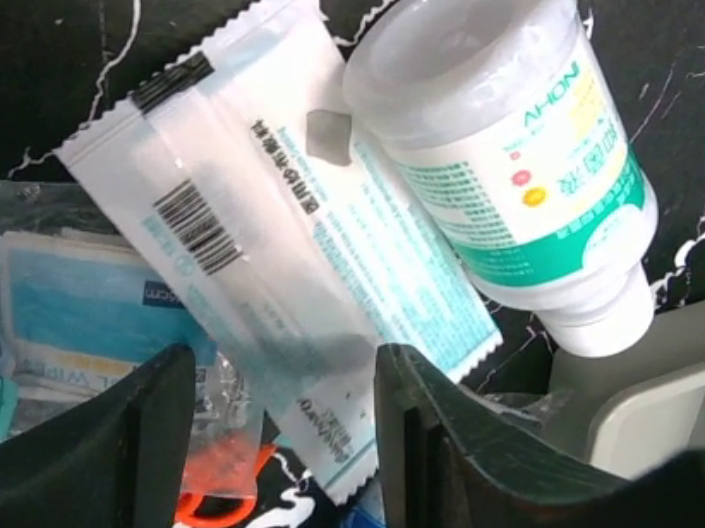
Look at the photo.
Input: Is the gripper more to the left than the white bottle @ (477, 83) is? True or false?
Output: True.
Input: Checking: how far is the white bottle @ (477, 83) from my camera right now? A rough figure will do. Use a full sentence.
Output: Seen from the camera, the white bottle @ (477, 83) lies at a depth of 11 cm.
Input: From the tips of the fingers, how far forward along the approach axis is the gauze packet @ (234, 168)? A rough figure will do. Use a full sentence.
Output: Projected onto the approach axis, the distance from the fingertips to the gauze packet @ (234, 168) comes to 2 cm.
